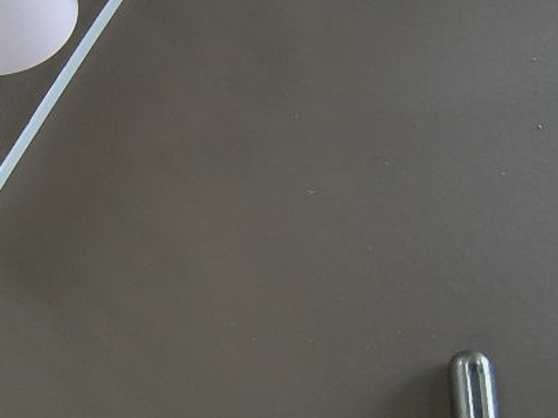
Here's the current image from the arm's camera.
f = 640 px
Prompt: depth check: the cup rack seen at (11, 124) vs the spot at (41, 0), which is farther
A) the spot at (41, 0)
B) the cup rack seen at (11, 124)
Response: B) the cup rack seen at (11, 124)

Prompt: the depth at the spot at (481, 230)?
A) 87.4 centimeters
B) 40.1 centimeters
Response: B) 40.1 centimeters

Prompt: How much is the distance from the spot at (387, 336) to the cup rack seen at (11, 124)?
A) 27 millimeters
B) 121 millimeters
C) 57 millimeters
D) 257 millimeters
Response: D) 257 millimeters

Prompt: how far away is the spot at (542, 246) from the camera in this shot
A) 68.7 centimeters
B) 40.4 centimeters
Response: B) 40.4 centimeters

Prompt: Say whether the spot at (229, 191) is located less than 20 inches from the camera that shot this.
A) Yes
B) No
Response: A) Yes

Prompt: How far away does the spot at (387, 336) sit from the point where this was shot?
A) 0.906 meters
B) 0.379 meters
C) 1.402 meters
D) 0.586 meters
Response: B) 0.379 meters

